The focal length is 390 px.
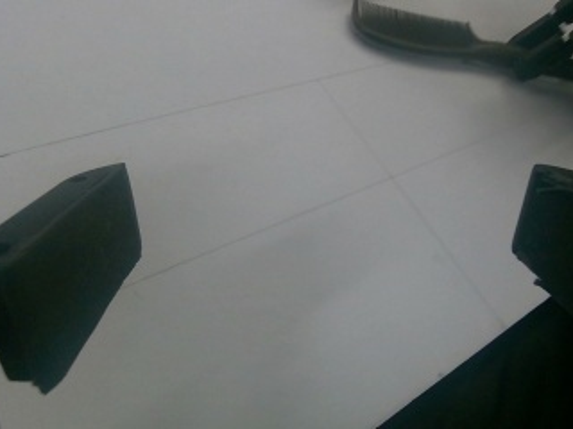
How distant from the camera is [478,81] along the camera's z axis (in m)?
0.317

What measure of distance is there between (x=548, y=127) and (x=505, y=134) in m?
0.048

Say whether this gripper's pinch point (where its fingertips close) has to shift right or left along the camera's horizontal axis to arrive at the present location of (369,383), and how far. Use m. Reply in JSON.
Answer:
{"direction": "right", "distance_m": 0.030}

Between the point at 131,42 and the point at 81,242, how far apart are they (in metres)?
0.236

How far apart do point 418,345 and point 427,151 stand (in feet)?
0.443

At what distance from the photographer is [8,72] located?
0.230 metres

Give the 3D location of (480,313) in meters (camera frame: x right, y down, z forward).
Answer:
(0.106, 0.054, 0.208)

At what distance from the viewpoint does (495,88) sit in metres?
0.317

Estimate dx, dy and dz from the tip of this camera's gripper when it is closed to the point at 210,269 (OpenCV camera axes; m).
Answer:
(-0.046, 0.031, 0.085)

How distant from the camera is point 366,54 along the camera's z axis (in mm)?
306

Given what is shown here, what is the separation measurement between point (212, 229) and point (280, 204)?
0.041 meters

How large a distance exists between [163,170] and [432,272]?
16.0cm

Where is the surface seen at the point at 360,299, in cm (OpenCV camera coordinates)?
(3.8, 4.4, 19.9)

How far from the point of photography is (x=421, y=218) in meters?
0.234

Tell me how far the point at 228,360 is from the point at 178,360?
0.021m

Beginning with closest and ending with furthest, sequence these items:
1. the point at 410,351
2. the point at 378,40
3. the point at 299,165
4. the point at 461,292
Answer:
the point at 410,351 → the point at 461,292 → the point at 299,165 → the point at 378,40

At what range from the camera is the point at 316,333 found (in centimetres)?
18.6

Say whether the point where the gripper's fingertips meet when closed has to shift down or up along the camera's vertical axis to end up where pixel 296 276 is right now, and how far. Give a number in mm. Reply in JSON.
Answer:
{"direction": "down", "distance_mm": 36}

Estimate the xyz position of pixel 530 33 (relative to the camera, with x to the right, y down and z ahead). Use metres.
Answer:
(0.202, -0.150, 0.310)

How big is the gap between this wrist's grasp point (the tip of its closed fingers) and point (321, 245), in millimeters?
106

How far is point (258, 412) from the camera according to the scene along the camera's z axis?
0.538ft

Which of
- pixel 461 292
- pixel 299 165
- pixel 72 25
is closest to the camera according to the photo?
pixel 461 292

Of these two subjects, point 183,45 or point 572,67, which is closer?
point 183,45

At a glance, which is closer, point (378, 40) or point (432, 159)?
point (432, 159)

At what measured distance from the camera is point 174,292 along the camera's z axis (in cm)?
18.4

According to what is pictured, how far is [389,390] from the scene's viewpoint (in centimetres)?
17.9
